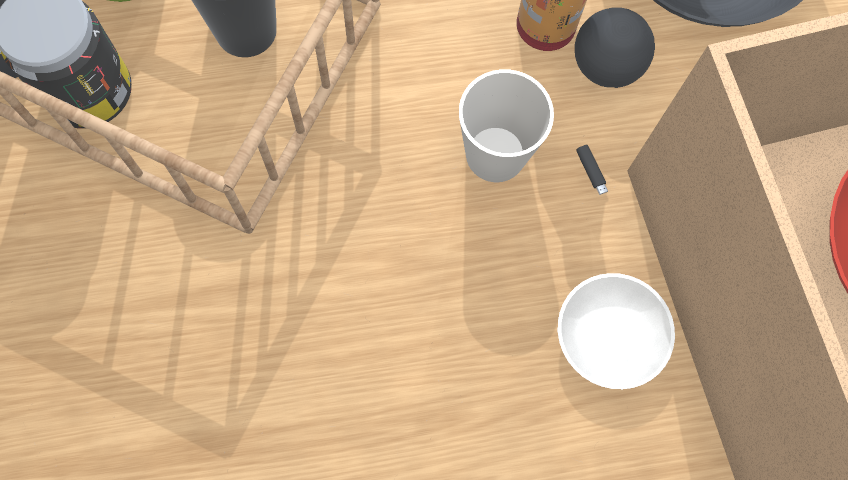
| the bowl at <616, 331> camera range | 0.752 m |
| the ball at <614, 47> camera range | 0.760 m |
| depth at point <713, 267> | 0.664 m |
